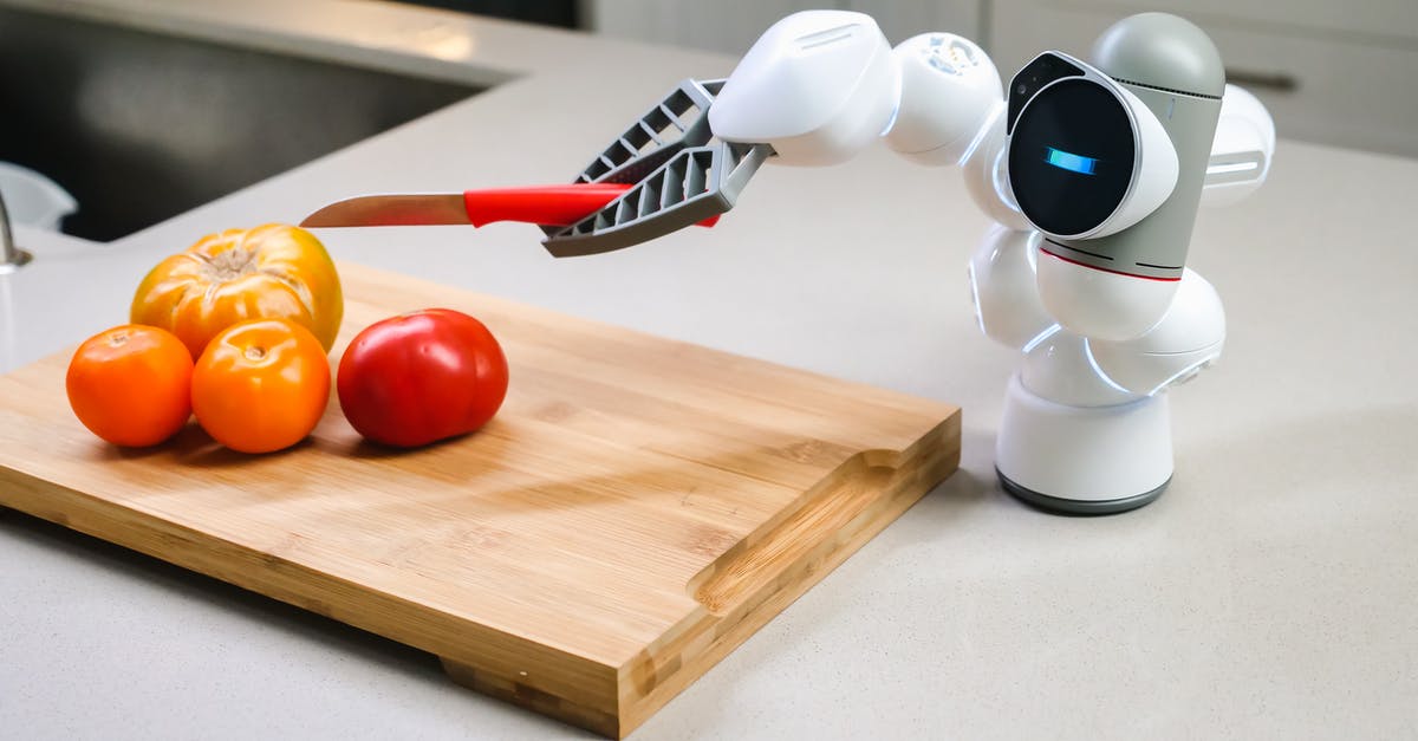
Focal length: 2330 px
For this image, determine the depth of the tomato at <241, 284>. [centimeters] 116.1 centimeters.
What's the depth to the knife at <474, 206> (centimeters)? 103.9 centimeters.
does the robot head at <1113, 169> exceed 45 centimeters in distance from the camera Yes.
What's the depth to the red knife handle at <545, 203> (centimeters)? 102.4 centimeters.
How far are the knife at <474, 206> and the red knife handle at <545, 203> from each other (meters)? 0.036 meters.
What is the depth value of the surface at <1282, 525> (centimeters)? 109.4 centimeters.
